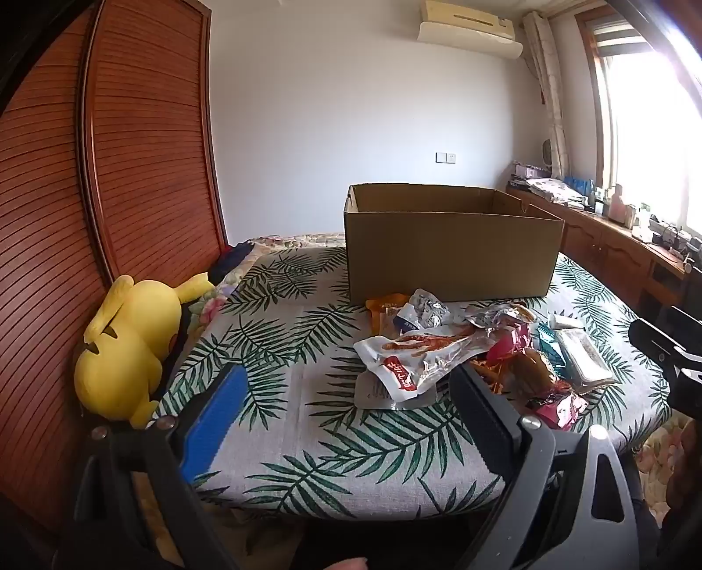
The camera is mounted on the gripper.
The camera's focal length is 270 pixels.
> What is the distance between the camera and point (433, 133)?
Around 180.1 centimetres.
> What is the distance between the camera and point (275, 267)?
Around 47.4 centimetres.
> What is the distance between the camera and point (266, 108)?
Around 170.9 centimetres.
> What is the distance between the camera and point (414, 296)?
Around 32.4 centimetres.
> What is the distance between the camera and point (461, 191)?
Around 48.2 centimetres.
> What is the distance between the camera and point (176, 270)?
Around 85.7 centimetres.
